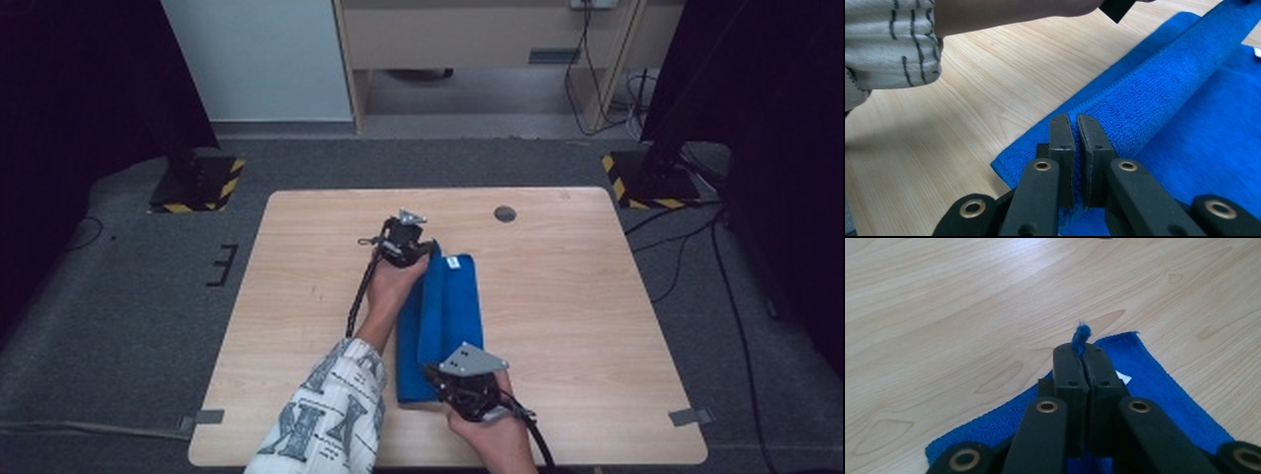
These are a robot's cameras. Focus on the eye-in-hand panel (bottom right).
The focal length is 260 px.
Camera distance of the towel @ column 1161, row 386?
(a) 0.279 m
(b) 0.436 m
(c) 0.114 m
(d) 0.178 m
=> d
Where along the depth axis is the surface at column 1129, row 470, counting from the camera?
(a) 0.258 m
(b) 0.108 m
(c) 0.070 m
(d) 0.167 m
=> c
Estimate how far from the lens the surface at column 1083, row 411 is.
(a) 0.046 m
(b) 0.083 m
=> b
Answer this for the image: the surface at column 1071, row 381 closer to the camera than the surface at column 1011, row 341?
(a) No
(b) Yes
=> b
How far back is the surface at column 989, row 393 relative to the surface at column 1105, row 440, as seen by the camera?
(a) 0.129 m
(b) 0.079 m
=> b
In this picture, how far from the camera is the surface at column 894, row 293?
(a) 0.192 m
(b) 0.344 m
=> a
Calculate the distance from the surface at column 989, row 393 to the towel @ column 1161, row 386.
(a) 0.072 m
(b) 0.114 m
=> b
